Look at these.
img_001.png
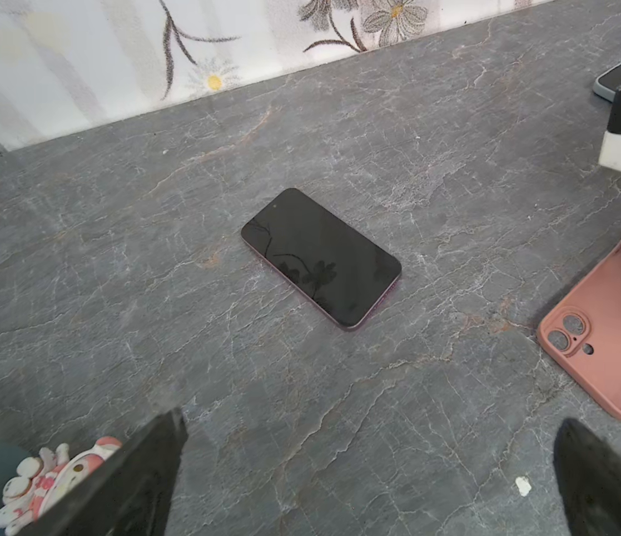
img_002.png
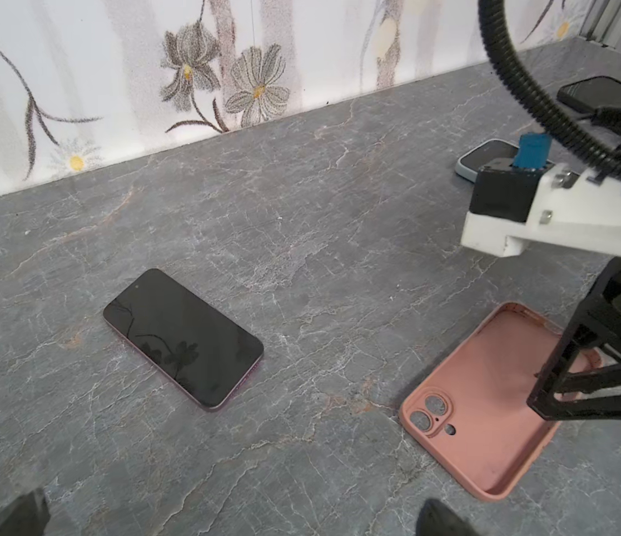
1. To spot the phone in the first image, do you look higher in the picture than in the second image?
Yes.
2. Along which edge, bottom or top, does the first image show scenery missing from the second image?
Bottom.
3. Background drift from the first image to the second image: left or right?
Left.
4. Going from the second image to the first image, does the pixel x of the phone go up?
Yes.
